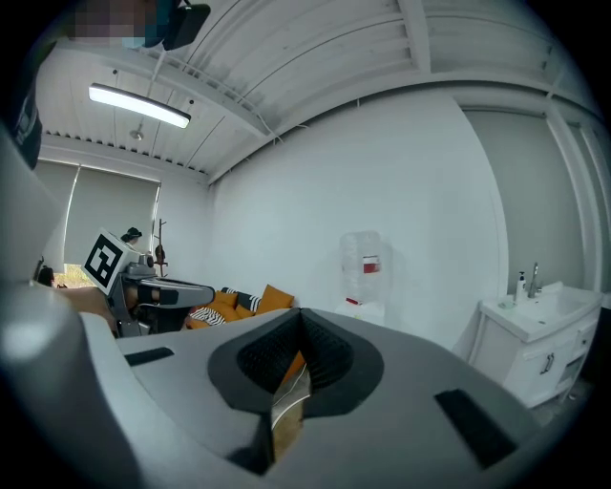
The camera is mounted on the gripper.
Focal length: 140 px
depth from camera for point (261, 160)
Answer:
73.9 inches
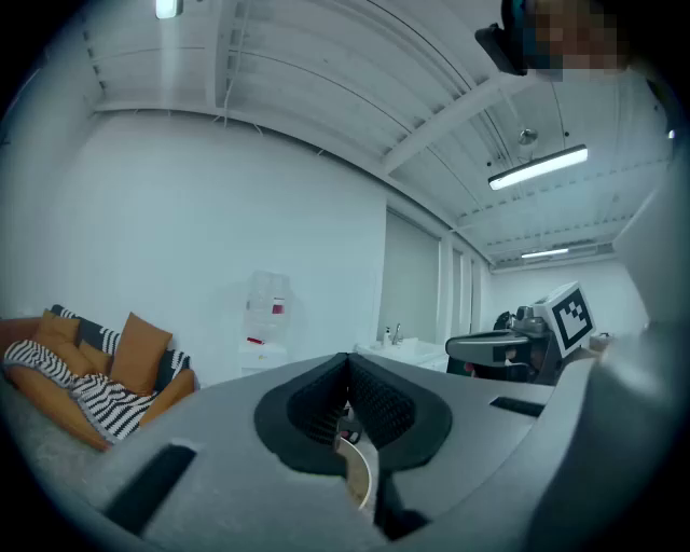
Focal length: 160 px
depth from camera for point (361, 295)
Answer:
62.5 inches
